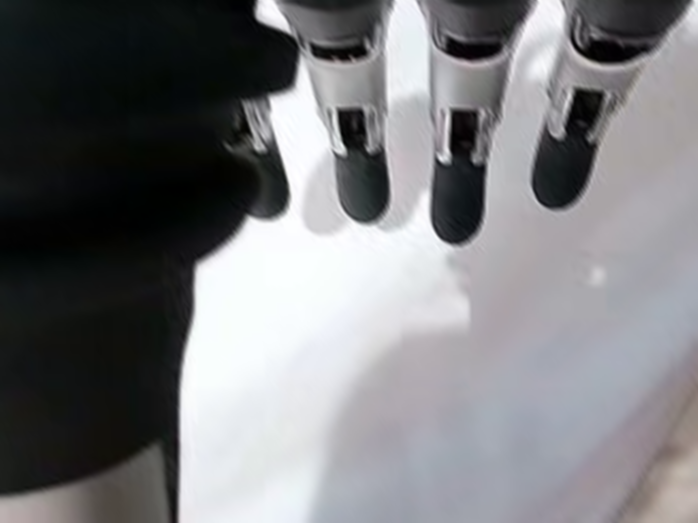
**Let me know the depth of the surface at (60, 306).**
0.059 m

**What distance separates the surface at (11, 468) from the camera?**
0.066 m

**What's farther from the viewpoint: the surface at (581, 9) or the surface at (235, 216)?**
the surface at (581, 9)

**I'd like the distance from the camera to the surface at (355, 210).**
0.197 m

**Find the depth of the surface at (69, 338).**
0.062 m

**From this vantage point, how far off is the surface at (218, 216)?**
0.067 m

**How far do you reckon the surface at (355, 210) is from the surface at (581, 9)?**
0.087 m

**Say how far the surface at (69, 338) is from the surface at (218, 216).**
0.018 m

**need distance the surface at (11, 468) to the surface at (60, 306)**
0.020 m

